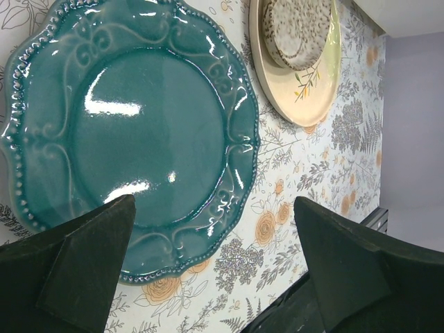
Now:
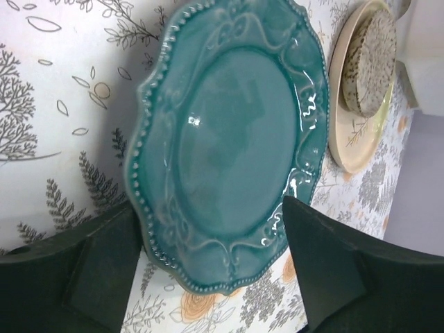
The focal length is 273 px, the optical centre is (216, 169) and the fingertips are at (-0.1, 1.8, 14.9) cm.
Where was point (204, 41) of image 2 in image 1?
[61, 71]
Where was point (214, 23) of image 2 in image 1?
[64, 50]
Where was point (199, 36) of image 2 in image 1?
[52, 69]
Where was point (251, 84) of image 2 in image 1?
[145, 83]
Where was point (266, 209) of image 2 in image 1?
[206, 190]
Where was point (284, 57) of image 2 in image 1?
[175, 46]
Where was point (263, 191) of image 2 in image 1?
[199, 175]
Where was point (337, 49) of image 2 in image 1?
[251, 11]
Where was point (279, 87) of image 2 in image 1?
[182, 75]
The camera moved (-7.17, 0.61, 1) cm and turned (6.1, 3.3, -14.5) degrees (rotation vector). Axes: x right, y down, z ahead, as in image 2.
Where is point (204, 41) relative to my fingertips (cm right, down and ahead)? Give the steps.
Same point in image 1: (61, 71)
Lens distortion: small
Corrected for the turn = (61, 71) rotated by (-6.1, -3.3, 14.5) degrees = (72, 63)
Parallax in x = 72 - 204 = -132 px
Pixels from centre = 72 - 216 = -144 px
Depth = (focal length * move right - pixels from centre * move ahead) / parallax = (273 * (-7.17) - (-144) * 1) / (-132) = (-1957.41 - (-144)) / (-132) = -1813.41 / (-132) = 13.7 cm
Right of the camera = (x - centre x) * depth / focal length = (204 - 216) * 13.7 / 273 = -0.6 cm
Down from the camera = (y - centre y) * depth / focal length = (41 - 169) * 13.7 / 273 = -6.4 cm
Offset = (right, down, depth) - fingertips = (-0.6, -6.4, 13.7) - (-0.1, 1.8, 14.9) = (-0.5, -8.2, -1.2) cm
Between the fingers? no
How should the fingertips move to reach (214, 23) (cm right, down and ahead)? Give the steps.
Same point in image 1: (64, 50)
Lens distortion: small
Corrected for the turn = (64, 50) rotated by (-6.1, -3.3, 14.5) degrees = (82, 45)
Parallax in x = 82 - 214 = -132 px
Pixels from centre = 82 - 216 = -134 px
Depth = (focal length * move right - pixels from centre * move ahead) / parallax = (273 * (-7.17) - (-134) * 1) / (-132) = (-1957.41 - (-134)) / (-132) = -1823.41 / (-132) = 13.8 cm
Right of the camera = (x - centre x) * depth / focal length = (214 - 216) * 13.8 / 273 = -0.1 cm
Down from the camera = (y - centre y) * depth / focal length = (23 - 169) * 13.8 / 273 = -7.4 cm
Offset = (right, down, depth) - fingertips = (-0.1, -7.4, 13.8) - (-0.1, 1.8, 14.9) = (0.0, -9.2, -1.1) cm
Between the fingers? no
